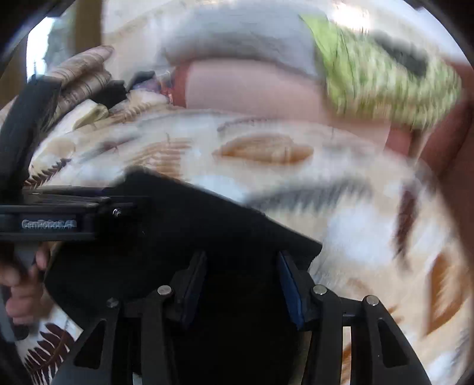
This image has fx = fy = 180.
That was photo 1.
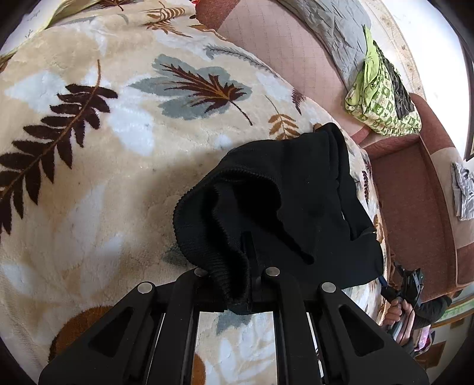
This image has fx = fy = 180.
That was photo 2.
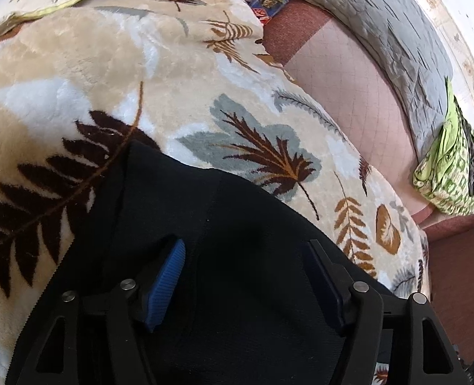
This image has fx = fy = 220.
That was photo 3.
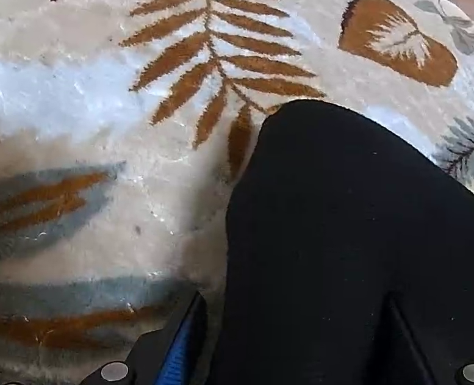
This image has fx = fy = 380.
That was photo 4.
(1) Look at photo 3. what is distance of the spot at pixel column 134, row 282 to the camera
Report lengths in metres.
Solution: 0.075 metres.
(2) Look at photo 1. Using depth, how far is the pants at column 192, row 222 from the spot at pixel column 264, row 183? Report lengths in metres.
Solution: 0.118 metres.
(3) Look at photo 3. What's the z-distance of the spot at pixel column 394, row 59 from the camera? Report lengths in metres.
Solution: 0.323 metres.
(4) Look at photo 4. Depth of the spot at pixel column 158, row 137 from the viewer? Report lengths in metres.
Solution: 0.145 metres.
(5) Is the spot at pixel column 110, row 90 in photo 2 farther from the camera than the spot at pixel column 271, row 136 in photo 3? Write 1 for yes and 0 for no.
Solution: 0
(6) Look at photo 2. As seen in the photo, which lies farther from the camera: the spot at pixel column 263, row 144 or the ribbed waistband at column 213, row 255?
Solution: The spot at pixel column 263, row 144.
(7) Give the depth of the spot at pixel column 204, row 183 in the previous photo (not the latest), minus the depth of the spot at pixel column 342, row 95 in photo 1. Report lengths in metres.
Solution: -0.168 metres.
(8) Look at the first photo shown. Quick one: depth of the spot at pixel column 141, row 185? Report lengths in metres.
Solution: 0.159 metres.
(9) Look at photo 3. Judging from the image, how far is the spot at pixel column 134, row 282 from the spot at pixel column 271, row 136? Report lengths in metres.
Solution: 0.191 metres.
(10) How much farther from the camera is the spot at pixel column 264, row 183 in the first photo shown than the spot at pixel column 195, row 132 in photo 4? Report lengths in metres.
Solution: 0.073 metres.
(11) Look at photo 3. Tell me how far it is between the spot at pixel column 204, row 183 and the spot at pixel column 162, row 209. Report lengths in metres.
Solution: 0.035 metres.
